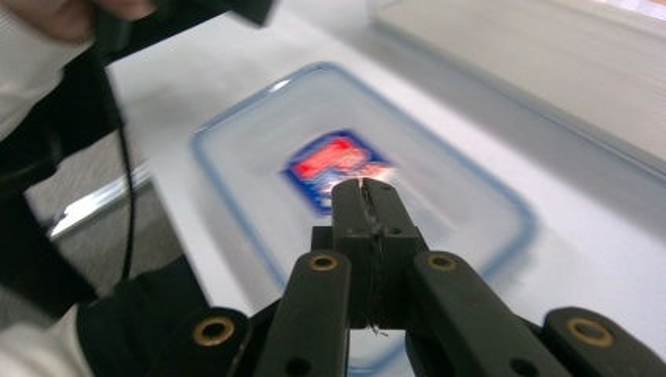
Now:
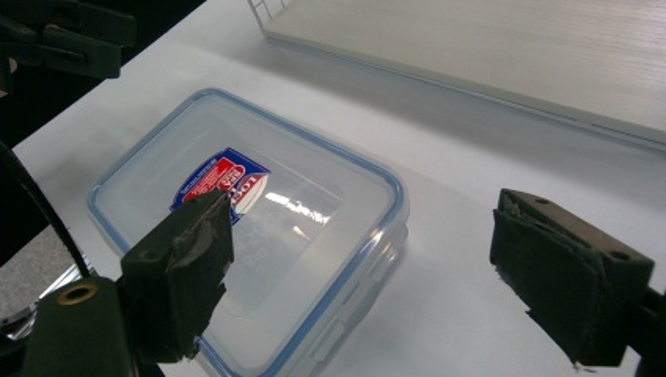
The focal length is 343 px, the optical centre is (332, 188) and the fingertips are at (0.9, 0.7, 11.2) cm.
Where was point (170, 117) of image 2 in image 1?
[284, 80]
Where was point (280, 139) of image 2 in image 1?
[404, 134]
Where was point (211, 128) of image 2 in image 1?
[328, 103]
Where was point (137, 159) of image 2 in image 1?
[248, 113]
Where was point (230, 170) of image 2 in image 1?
[348, 152]
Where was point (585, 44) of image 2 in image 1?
out of view
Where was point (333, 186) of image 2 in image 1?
[458, 197]
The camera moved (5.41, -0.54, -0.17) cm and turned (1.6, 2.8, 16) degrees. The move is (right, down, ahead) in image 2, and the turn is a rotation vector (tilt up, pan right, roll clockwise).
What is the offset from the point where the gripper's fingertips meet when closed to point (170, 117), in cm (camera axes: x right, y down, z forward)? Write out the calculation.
Match in image 1: (284, 80)
Lens distortion: small
Corrected for the turn = (284, 80) rotated by (-1.6, -2.8, -16) degrees = (241, 109)
Shift in x = 241 − 170 = 71 px
Pixels from centre = 241 − 332 = -91 px
Depth = (focal length × move right − pixels from centre × move ahead) ÷ shift = (343 × 5.41 − (-91) × (-0.17)) ÷ 71 = (1855.63 − 15.47) ÷ 71 = 1840.16 ÷ 71 = 25.9 cm
Right of the camera = (x − centre x) × depth ÷ focal length = (170 − 332) × 25.9 ÷ 343 = -12.2 cm
Down from the camera = (y − centre y) × depth ÷ focal length = (117 − 188) × 25.9 ÷ 343 = -5.4 cm
From the fingertips = (right, down, depth) − fingertips = (-12.2, -5.4, 25.9) − (0.9, 0.7, 11.2) = (-13.1, -6.1, 14.7) cm
If I closed now, would that point be between the fingertips? no
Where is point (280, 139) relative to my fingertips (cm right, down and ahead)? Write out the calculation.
Match in image 1: (404, 134)
Lens distortion: small
Corrected for the turn = (404, 134) rotated by (-1.6, -2.8, -16) degrees = (371, 129)
Shift in x = 371 − 280 = 91 px
Pixels from centre = 371 − 332 = 39 px
Depth = (focal length × move right − pixels from centre × move ahead) ÷ shift = (343 × 5.41 − 39 × (-0.17)) ÷ 91 = (1855.63 − (-6.63)) ÷ 91 = 1862.26 ÷ 91 = 20.5 cm
Right of the camera = (x − centre x) × depth ÷ focal length = (280 − 332) × 20.5 ÷ 343 = -3.1 cm
Down from the camera = (y − centre y) × depth ÷ focal length = (139 − 188) × 20.5 ÷ 343 = -2.9 cm
From the fingertips = (right, down, depth) − fingertips = (-3.1, -2.9, 20.5) − (0.9, 0.7, 11.2) = (-4.0, -3.6, 9.3) cm
If I closed now, would that point be between the fingertips? no
